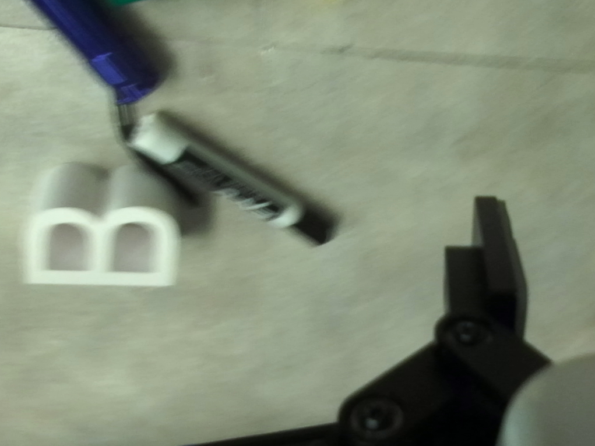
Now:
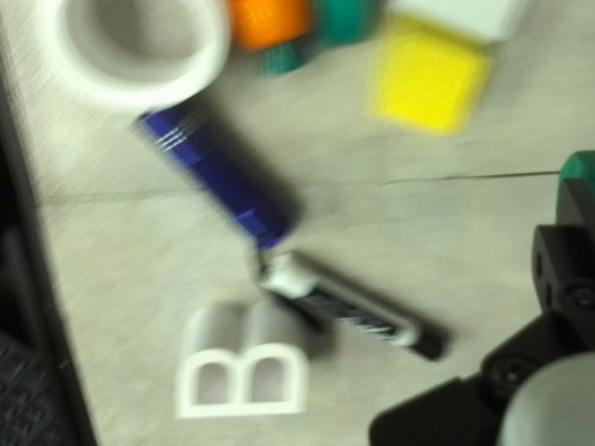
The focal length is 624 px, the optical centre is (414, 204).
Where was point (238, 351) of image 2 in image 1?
[97, 213]
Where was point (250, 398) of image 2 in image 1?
[112, 266]
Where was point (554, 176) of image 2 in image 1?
[444, 61]
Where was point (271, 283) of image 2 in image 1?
[135, 143]
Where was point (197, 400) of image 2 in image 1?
[49, 264]
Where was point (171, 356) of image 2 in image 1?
[17, 217]
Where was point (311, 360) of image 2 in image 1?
[183, 233]
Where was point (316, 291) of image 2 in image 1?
[187, 157]
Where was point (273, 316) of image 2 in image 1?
[139, 180]
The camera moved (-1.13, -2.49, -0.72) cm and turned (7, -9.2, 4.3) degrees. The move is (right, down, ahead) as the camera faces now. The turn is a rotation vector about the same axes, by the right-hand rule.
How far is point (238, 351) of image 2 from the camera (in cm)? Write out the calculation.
Match in image 1: (97, 213)
Lens distortion: small
Corrected for the turn = (97, 213) rotated by (-7, 9.2, -4.3) degrees = (216, 306)
Shift in y = 306 - 351 = -45 px
Pixels from centre = 306 - 204 = 102 px
Depth = (focal length * move down - pixels from centre * move ahead) / shift = (624 * (-2.49) - 102 * (-0.72)) / (-45) = (-1553.76 - (-73.44)) / (-45) = -1480.32 / (-45) = 32.9 cm
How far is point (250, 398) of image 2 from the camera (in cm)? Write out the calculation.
Match in image 1: (112, 266)
Lens distortion: small
Corrected for the turn = (112, 266) rotated by (-7, 9.2, -4.3) degrees = (231, 356)
Shift in y = 356 - 398 = -42 px
Pixels from centre = 356 - 204 = 152 px
Depth = (focal length * move down - pixels from centre * move ahead) / shift = (624 * (-2.49) - 152 * (-0.72)) / (-42) = (-1553.76 - (-109.44)) / (-42) = -1444.32 / (-42) = 34.4 cm
